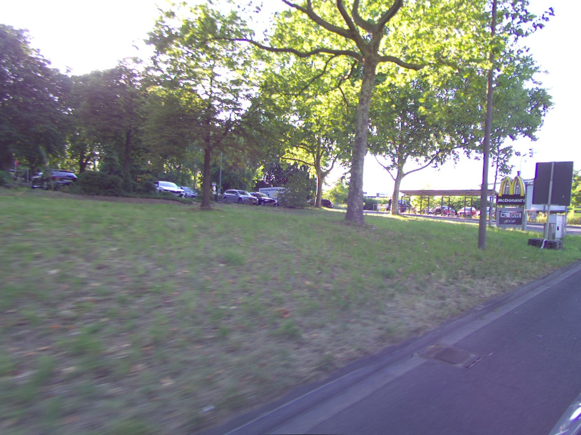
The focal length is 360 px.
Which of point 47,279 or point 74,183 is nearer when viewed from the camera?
point 47,279

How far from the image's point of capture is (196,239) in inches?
258

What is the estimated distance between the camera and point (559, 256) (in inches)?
418

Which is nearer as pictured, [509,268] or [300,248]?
[300,248]

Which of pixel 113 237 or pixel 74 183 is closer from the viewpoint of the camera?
pixel 113 237

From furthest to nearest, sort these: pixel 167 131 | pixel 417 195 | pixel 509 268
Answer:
pixel 417 195, pixel 167 131, pixel 509 268

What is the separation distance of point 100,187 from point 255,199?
45.9 feet

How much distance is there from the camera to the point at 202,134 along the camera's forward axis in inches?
701

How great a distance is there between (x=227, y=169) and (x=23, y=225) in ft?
148

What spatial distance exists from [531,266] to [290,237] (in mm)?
6030

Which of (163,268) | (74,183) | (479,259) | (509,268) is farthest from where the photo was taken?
(74,183)

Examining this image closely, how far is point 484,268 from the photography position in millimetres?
7987

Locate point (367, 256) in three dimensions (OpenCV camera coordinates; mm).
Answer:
(1660, 811, 7695)

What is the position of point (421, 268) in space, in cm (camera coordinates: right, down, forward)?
(271, 101, 741)

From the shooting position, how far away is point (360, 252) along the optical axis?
7.97 m

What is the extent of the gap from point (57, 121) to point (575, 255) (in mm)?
41691

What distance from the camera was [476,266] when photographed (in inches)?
317

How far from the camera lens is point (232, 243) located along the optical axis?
6.92 meters

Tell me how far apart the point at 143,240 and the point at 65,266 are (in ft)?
5.12

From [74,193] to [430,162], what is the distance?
3345 cm

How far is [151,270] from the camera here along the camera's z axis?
5089 mm

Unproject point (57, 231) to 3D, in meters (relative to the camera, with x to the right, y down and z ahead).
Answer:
(-3.62, 0.21, 5.77)

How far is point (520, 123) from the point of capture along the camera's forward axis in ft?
60.8
